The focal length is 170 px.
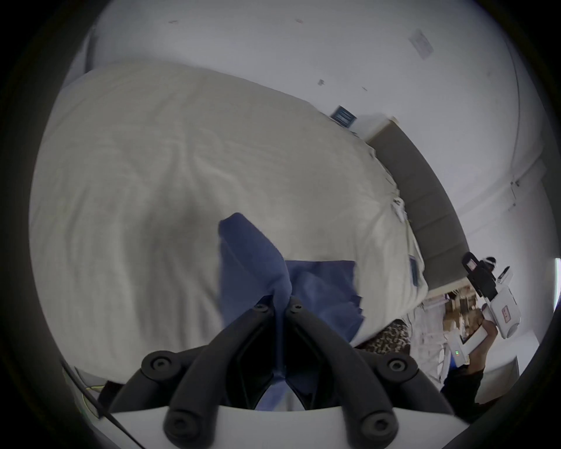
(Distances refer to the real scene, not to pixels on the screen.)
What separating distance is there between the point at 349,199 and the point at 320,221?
19.9 centimetres

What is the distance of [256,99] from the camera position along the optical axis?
22.61 inches

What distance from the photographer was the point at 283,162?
0.443m

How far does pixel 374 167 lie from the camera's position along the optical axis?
0.834 metres

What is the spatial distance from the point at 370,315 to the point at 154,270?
0.514m

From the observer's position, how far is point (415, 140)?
1107 millimetres

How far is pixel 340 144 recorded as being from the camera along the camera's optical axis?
2.414 feet

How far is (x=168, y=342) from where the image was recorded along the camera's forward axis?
15.9 cm

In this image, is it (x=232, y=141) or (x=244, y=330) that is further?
(x=232, y=141)

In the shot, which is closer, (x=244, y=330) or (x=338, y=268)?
(x=244, y=330)

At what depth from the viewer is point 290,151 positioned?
1.585ft

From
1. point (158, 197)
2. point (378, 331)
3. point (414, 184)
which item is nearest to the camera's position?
point (158, 197)

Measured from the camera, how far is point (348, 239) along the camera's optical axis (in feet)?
1.457

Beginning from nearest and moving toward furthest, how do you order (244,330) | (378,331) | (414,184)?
(244,330)
(378,331)
(414,184)

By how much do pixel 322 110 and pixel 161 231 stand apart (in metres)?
1.195

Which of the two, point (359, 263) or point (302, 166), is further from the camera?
point (302, 166)

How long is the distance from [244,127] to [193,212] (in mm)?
317

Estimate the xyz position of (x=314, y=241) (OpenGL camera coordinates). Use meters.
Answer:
(0.078, -0.038, -0.377)

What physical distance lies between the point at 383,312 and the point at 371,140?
1.192m

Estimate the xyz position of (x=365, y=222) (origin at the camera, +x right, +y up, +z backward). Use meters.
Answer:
(0.291, 0.010, -0.528)

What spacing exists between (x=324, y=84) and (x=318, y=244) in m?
1.037

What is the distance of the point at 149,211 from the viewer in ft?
0.721

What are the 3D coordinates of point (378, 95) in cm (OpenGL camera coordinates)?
(69.2, 92.3, -79.9)
